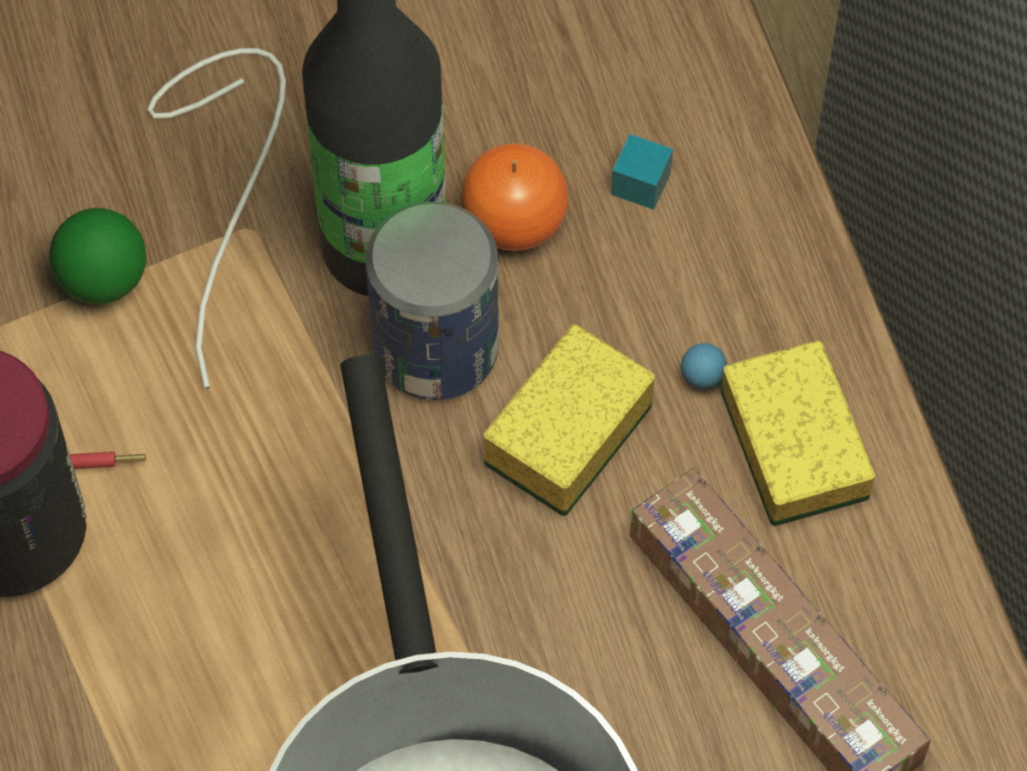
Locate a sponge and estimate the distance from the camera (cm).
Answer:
[797,433], 170.2 cm

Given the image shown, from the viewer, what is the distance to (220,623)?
5.515 ft

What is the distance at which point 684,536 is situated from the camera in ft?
5.467

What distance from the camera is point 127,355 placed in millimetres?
1760

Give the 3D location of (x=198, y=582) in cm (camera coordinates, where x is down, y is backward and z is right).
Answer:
(11.1, -169.3, -17.8)

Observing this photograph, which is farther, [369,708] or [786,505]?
[786,505]

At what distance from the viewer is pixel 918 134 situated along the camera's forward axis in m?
2.205

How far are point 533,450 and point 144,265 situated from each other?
26.2 cm

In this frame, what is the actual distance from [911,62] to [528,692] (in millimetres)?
780

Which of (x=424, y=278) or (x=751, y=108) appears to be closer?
(x=424, y=278)

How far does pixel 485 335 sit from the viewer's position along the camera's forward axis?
170.3 centimetres

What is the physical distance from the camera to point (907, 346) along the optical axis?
238.7cm

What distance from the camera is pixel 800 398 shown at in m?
1.712

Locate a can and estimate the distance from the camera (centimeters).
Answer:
(433, 300), 165.1 centimeters

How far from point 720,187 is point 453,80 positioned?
0.592 feet

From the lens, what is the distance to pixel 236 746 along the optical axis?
164.7 cm

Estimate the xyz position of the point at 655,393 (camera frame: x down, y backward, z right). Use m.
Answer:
(0.005, -1.749, 0.083)

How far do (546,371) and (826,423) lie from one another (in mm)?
163

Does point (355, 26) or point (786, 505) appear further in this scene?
point (786, 505)
